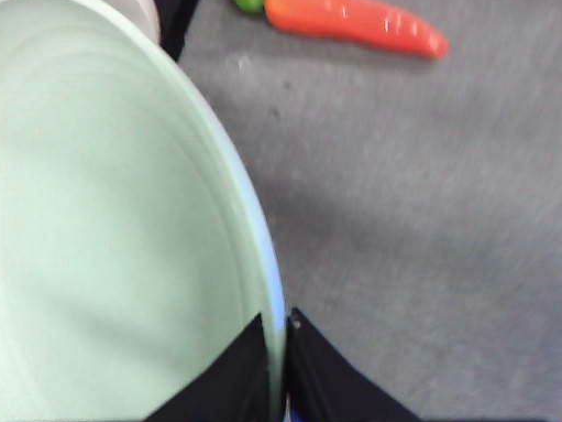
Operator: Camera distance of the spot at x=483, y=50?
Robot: 353 mm
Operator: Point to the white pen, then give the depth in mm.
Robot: Not in the image
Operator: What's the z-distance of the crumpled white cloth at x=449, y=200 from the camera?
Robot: Crumpled white cloth not visible
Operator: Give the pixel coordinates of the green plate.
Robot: x=85, y=214
